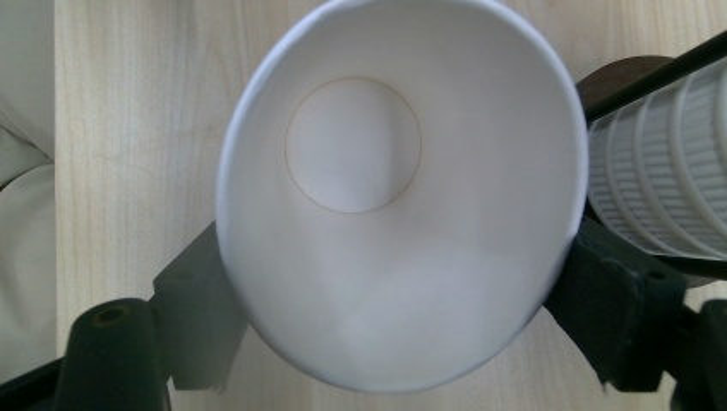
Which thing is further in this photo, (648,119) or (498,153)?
(648,119)

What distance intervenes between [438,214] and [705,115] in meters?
0.082

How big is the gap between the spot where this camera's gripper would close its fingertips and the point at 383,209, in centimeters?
3.0

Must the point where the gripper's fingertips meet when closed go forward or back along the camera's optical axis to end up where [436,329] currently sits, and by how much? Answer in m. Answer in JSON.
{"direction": "back", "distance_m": 0.026}

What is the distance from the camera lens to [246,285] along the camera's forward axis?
2.67 inches

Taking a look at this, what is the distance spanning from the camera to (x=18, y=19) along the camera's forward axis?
9.56 inches

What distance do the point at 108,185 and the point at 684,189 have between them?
219mm

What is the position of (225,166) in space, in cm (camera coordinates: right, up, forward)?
(-2.2, 0.6, 6.0)

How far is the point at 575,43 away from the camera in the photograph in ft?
0.593

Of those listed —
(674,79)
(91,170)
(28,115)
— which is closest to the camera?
(674,79)

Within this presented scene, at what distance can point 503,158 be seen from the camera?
9.2 centimetres

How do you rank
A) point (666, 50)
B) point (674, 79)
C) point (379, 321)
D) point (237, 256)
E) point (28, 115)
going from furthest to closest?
point (28, 115) → point (666, 50) → point (674, 79) → point (379, 321) → point (237, 256)

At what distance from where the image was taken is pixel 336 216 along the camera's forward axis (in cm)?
14.0

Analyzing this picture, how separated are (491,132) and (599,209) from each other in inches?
3.70

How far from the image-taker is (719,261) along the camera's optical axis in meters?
0.119

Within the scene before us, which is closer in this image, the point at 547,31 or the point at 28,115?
the point at 547,31

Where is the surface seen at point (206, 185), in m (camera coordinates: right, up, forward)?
(-0.070, 0.009, 0.166)

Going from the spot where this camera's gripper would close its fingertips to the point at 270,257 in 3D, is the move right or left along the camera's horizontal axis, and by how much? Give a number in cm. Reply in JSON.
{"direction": "left", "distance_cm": 2.9}

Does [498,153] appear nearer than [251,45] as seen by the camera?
Yes

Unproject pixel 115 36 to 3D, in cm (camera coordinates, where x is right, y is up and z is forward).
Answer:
(-11.3, 7.7, 16.9)

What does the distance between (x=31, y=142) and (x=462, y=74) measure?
30.0 centimetres

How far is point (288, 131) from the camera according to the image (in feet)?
0.441

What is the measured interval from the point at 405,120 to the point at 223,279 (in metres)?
0.087

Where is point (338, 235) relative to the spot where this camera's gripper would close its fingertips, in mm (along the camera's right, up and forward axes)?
(-17, -4, 11)

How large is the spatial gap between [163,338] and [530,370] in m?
0.160

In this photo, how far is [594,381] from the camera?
16.9 cm

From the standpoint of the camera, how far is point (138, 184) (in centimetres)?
16.4
